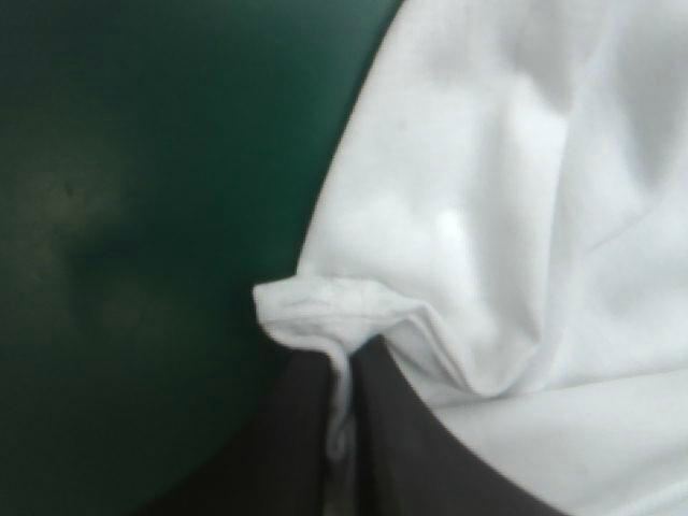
Looking at this photo, what's the depth of pixel (122, 117)?
Answer: 107 millimetres
What distance is the T-shirt at (323, 312) from the camera at?
Answer: 111 millimetres
which of pixel (602, 401) and pixel (535, 27) does the camera see from farther away
Answer: Pixel (602, 401)
From this vantage point, how far off is pixel (615, 445)?
Answer: 134 millimetres
Now find how far pixel (535, 27) is from the T-shirt at (323, 312).
Answer: 71 millimetres
Now determine: pixel (636, 493) or pixel (281, 289), which is farther from the camera?
Answer: Pixel (636, 493)
